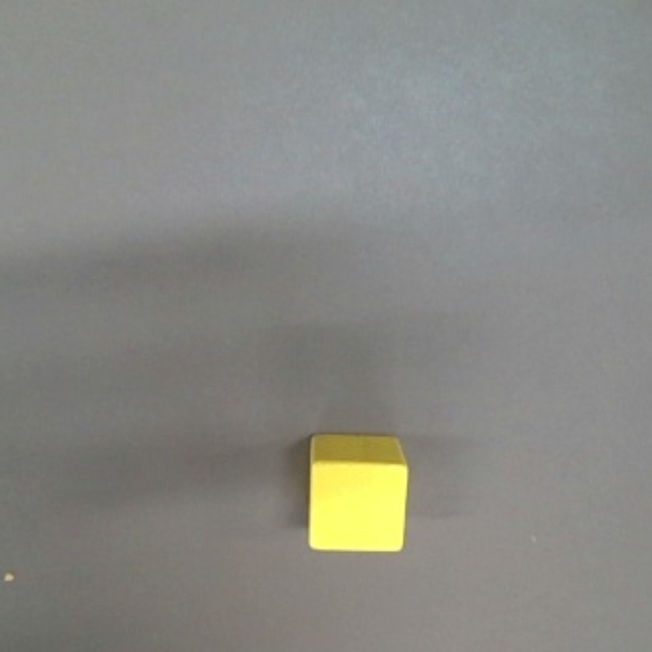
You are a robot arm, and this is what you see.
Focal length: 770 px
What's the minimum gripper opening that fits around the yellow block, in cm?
4.8 centimetres

